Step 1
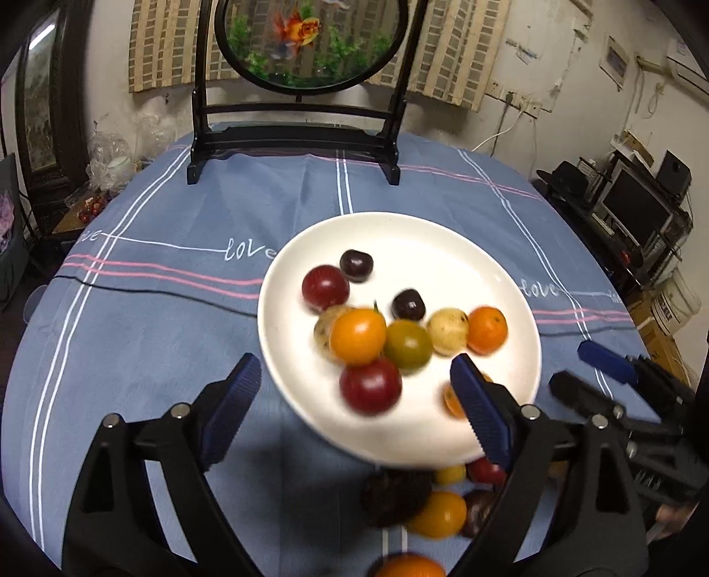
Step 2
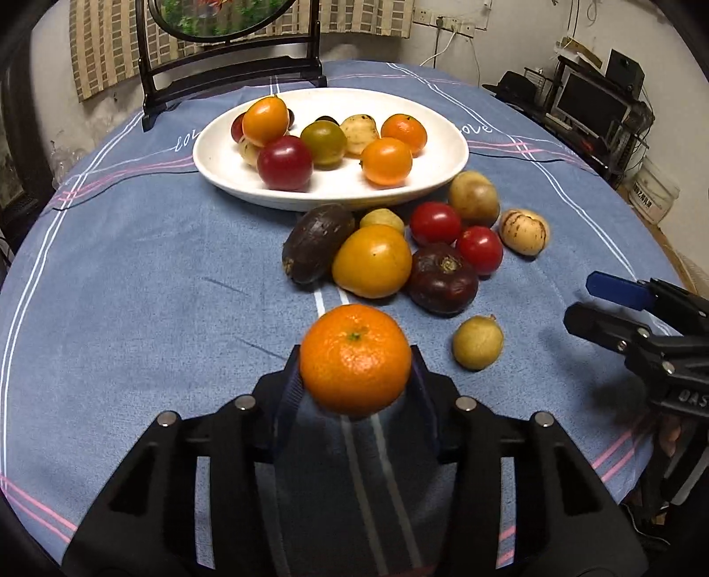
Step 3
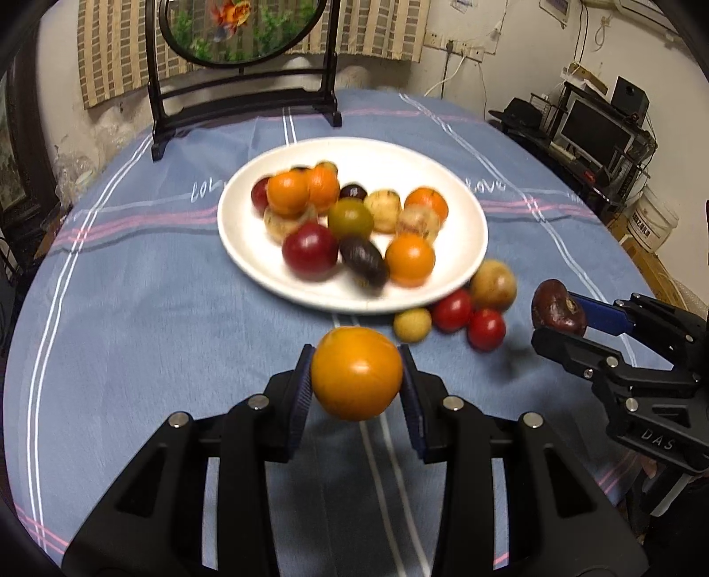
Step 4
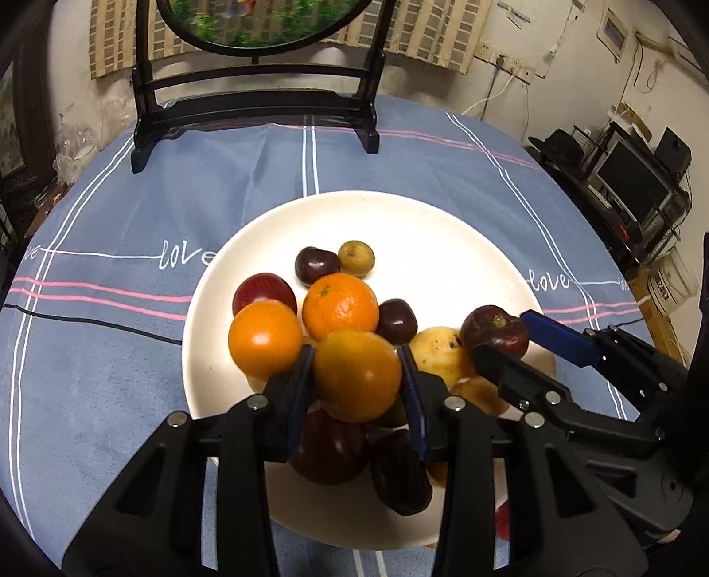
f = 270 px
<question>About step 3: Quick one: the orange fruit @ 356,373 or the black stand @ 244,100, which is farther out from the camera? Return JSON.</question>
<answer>{"value": "black stand"}</answer>
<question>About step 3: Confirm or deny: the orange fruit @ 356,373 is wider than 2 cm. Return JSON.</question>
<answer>{"value": true}</answer>
